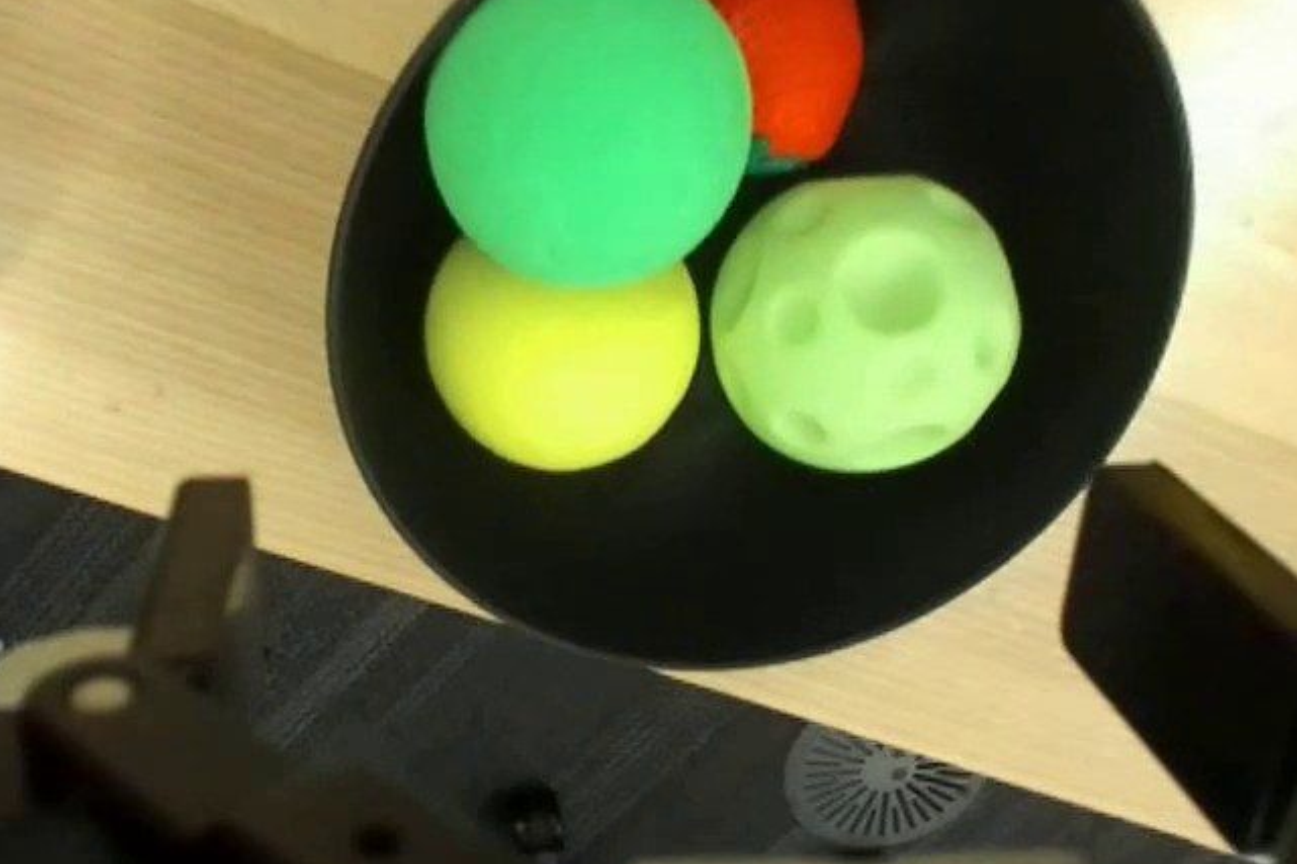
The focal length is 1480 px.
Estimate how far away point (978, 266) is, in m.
0.303
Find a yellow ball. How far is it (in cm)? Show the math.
Location: (559, 359)
Endpoints: (425, 345), (690, 378)
Apparent span = √((690 − 425)² + (378 − 345)²) = 267 px
True span ≈ 5.7 cm
Depth = focal length × true span / apparent span = 1480 × 5.7 / 267 = 31.6 cm
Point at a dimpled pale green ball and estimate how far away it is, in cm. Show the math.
Location: (865, 326)
Endpoints: (711, 340), (1019, 310)
Apparent span = √((1019 − 711)² + (340 − 310)²) = 309 px
True span ≈ 6.3 cm
Depth = focal length × true span / apparent span = 1480 × 6.3 / 309 = 30.2 cm
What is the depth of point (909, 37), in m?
0.323
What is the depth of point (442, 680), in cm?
149.9
